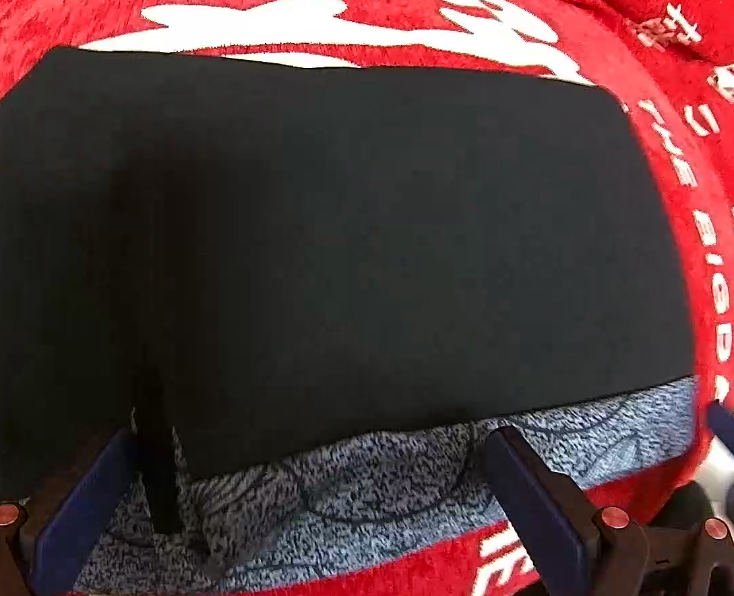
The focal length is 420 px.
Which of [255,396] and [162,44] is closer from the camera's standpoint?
[255,396]

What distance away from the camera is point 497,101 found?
15.8 cm

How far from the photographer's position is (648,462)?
13.8 cm

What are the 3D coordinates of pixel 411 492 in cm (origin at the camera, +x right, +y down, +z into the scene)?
(1.4, 5.5, 10.9)

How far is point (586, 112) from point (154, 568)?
0.252 metres

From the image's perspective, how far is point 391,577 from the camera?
0.487ft

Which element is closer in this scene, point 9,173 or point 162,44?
point 9,173

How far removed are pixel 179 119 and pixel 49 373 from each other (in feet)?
0.327

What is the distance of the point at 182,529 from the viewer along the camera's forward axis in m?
0.092

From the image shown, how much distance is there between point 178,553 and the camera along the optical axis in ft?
0.293

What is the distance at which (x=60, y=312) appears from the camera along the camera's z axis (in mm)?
108

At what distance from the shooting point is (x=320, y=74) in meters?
0.146

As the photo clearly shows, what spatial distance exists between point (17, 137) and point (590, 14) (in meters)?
0.599

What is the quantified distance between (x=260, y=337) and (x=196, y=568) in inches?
2.73

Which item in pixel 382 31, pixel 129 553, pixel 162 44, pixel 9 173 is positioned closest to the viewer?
pixel 129 553

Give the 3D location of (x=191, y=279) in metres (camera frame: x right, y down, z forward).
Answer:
(-0.050, -0.005, 0.112)

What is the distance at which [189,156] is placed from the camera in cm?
12.7

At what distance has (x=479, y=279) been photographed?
0.129 metres

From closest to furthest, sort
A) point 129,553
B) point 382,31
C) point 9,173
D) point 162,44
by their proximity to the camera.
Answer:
point 129,553, point 9,173, point 162,44, point 382,31

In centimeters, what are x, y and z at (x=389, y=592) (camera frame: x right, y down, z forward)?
(1.4, 12.7, 14.9)

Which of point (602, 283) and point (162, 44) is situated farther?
point (162, 44)

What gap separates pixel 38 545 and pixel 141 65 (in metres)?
0.168

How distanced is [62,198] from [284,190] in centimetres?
8.3
